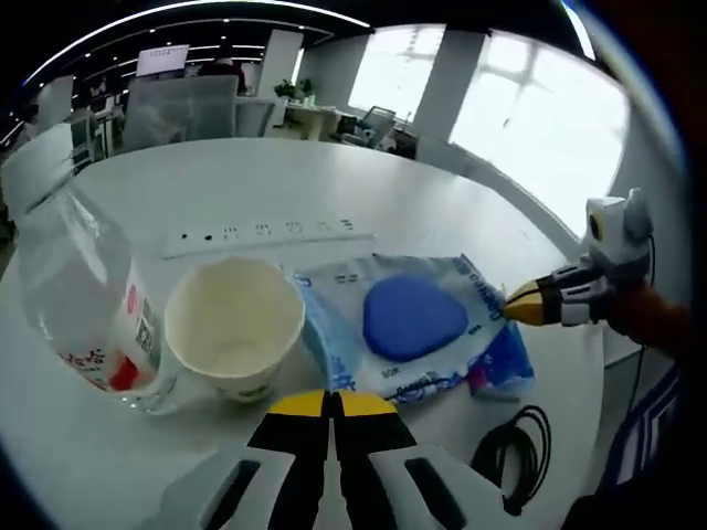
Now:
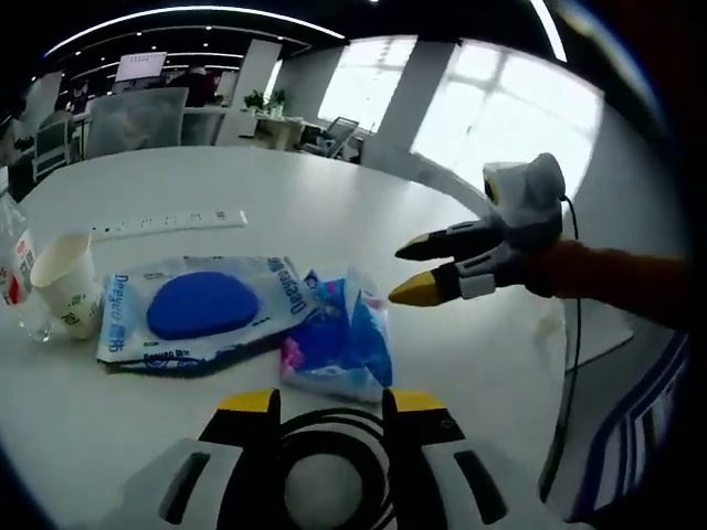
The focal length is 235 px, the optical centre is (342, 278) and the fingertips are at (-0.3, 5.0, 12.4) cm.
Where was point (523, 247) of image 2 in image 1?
[617, 283]
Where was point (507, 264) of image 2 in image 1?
[601, 297]
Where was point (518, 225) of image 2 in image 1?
[621, 263]
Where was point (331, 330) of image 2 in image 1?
[505, 341]
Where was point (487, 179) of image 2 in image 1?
[593, 214]
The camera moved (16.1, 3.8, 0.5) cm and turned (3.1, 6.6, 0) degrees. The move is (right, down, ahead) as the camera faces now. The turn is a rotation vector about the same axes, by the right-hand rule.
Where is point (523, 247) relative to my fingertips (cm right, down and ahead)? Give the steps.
Same point in image 1: (617, 283)
Lens distortion: too large to triangulate
Estimated depth ≈ 15.9 cm
Right of the camera ≈ 15.9 cm
Down from the camera ≈ -2.7 cm
Offset = (right, down, depth) − fingertips = (15.9, -2.7, 15.9) − (-0.3, 5.0, 12.4) = (16.2, -7.7, 3.5) cm
Between the fingers? no
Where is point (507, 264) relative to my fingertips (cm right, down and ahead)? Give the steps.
Same point in image 1: (601, 297)
Lens distortion: too large to triangulate
Estimated depth ≈ 17.1 cm
Right of the camera ≈ 14.8 cm
Down from the camera ≈ -1.3 cm
Offset = (right, down, depth) − fingertips = (14.8, -1.3, 17.1) − (-0.3, 5.0, 12.4) = (15.1, -6.3, 4.7) cm
Between the fingers? no
